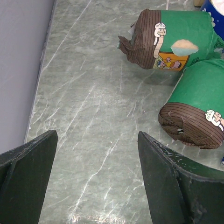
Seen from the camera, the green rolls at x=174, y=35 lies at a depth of 319 mm.
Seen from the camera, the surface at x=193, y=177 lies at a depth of 64 mm.
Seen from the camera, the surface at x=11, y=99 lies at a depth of 357 mm.
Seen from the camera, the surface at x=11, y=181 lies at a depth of 77 mm.
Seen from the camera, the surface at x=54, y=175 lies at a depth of 370 mm.
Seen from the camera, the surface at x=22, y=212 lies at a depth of 89 mm.
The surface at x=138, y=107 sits 395 mm from the camera.
